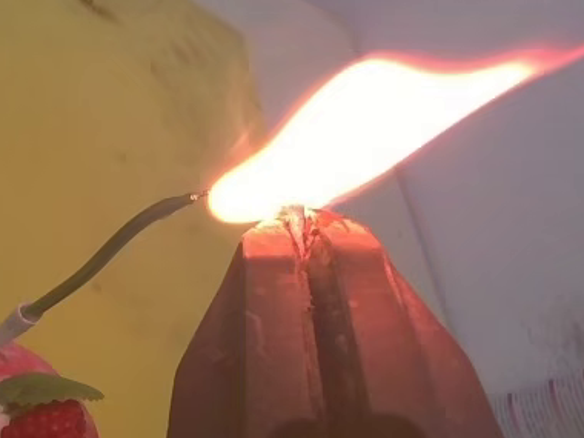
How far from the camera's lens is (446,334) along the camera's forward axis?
73 mm

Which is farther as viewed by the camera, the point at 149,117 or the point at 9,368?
the point at 149,117

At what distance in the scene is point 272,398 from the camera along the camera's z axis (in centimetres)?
6.3

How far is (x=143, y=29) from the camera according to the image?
41.2 centimetres

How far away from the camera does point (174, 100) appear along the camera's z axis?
1.321ft

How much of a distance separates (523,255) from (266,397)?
60.2 centimetres

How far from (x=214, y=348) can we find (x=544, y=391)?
0.469 metres

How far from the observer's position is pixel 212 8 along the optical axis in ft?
1.729

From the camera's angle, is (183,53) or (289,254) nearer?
(289,254)

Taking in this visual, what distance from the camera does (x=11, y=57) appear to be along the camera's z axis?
0.296m

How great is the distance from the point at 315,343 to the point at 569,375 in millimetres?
464

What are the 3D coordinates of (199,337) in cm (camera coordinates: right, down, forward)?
(-1.1, 1.4, 7.3)

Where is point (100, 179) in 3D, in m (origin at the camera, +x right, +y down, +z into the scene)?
(-0.101, -0.021, 0.311)

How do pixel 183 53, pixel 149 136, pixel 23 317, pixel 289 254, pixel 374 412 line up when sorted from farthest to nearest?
1. pixel 183 53
2. pixel 149 136
3. pixel 23 317
4. pixel 289 254
5. pixel 374 412

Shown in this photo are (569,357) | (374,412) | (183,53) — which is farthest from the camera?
(569,357)

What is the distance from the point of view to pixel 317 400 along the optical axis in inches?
2.53

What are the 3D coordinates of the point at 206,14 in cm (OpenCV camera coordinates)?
(-7.3, -17.5, 50.2)

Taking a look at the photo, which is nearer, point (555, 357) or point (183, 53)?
point (183, 53)

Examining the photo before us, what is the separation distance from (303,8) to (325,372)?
715 mm

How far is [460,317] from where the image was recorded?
642 millimetres

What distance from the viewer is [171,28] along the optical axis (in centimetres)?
44.5
